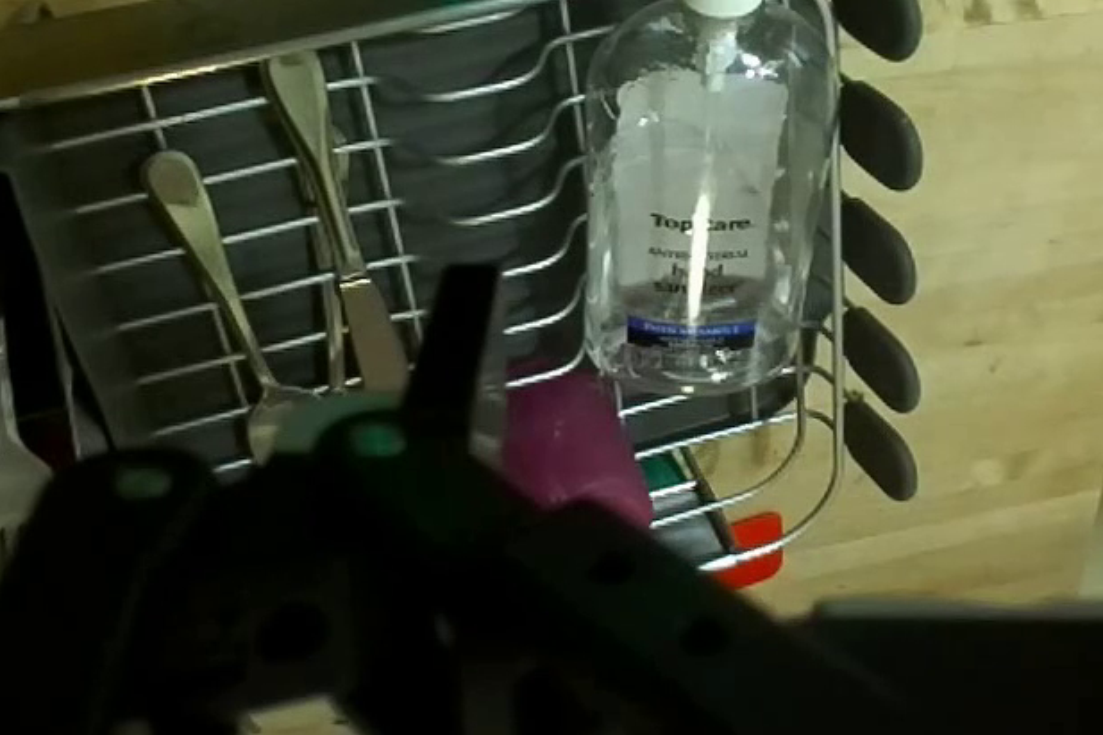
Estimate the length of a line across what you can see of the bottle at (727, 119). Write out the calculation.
Physical size ≈ 9.7 cm
Edge pixels: (587, 119), (833, 119)
Apparent size = 833 − 587 = 246 px
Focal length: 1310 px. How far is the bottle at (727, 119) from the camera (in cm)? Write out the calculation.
Depth = focal length × physical size ÷ apparent size = 1310 × 9.7 ÷ 246 = 51.7 cm
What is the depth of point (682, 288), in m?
0.543
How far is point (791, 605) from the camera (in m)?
0.846
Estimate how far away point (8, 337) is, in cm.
46.9
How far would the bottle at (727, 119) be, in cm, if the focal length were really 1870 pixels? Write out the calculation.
Depth = focal length × physical size ÷ apparent size = 1870 × 9.7 ÷ 246 = 73.7 cm
